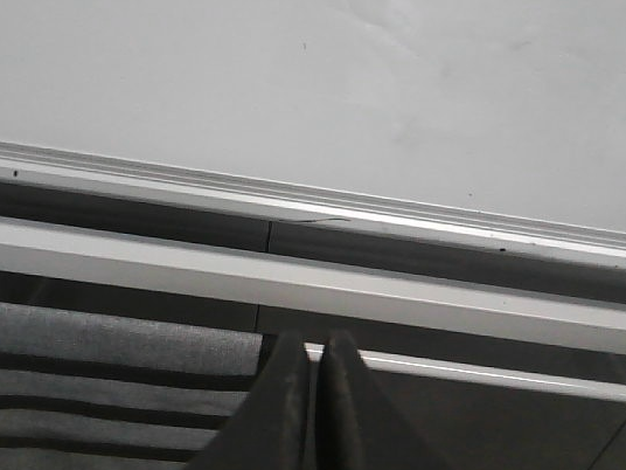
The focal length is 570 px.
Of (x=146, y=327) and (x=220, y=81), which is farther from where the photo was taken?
(x=146, y=327)

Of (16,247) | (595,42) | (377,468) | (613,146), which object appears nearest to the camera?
(377,468)

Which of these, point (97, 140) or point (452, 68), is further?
point (97, 140)

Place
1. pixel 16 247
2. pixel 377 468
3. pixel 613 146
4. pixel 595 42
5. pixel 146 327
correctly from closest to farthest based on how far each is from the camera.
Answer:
1. pixel 377 468
2. pixel 595 42
3. pixel 613 146
4. pixel 16 247
5. pixel 146 327

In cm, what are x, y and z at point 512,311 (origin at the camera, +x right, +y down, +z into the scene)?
(10.2, 3.9, 29.6)

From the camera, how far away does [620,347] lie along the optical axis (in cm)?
30.9

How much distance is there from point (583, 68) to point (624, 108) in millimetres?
26

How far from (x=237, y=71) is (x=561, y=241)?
6.56 inches

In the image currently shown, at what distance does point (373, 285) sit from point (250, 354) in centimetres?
8.4

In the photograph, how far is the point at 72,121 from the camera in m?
0.243

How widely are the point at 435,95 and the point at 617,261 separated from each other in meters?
0.125

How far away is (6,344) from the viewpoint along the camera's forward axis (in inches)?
12.74

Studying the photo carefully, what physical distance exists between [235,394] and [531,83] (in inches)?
9.28

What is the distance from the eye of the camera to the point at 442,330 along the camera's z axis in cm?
31.5

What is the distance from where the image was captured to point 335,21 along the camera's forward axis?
21.3cm

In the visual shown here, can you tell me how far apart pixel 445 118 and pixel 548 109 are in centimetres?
4.1

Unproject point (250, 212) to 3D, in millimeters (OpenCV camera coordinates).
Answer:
(-29, -10, 264)

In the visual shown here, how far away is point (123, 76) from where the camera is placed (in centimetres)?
23.0

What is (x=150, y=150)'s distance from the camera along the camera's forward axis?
0.823 feet

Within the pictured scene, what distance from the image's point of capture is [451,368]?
1.095ft

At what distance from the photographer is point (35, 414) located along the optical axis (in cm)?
36.0

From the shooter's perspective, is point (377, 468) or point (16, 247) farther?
point (16, 247)

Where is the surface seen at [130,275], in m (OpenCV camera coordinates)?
(-0.090, 0.020, 0.288)
